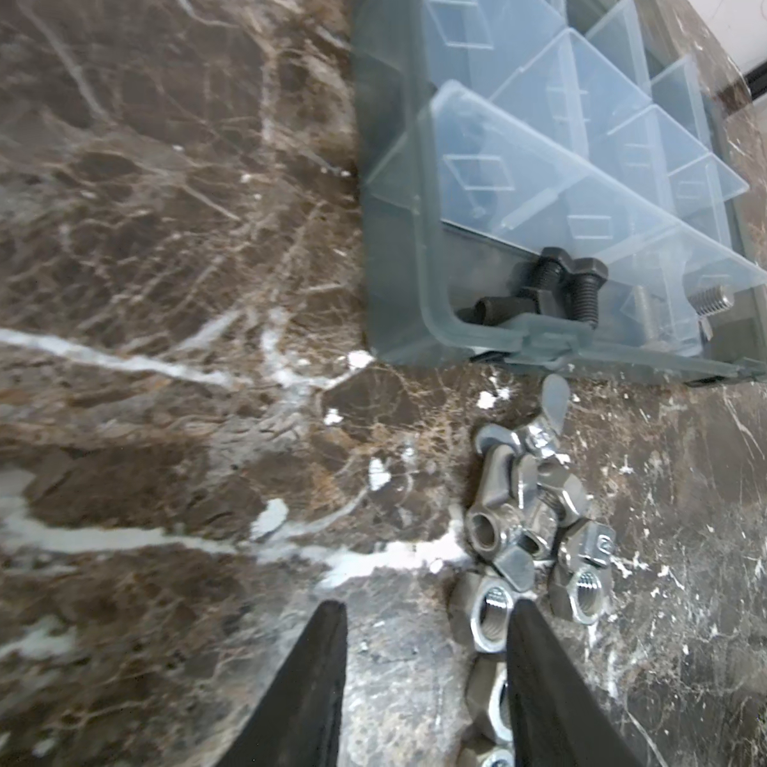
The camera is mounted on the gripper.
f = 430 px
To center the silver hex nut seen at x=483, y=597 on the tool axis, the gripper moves 2.3 centimeters to the right and 5.1 centimeters down.
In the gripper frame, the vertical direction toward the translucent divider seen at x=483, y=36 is up.
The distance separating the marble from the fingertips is 8.6 centimeters.
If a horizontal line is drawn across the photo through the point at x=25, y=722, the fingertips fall above it.
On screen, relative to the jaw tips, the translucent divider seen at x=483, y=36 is higher.
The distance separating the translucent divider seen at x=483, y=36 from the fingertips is 20.7 centimeters.
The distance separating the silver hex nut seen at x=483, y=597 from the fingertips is 7.4 centimeters.
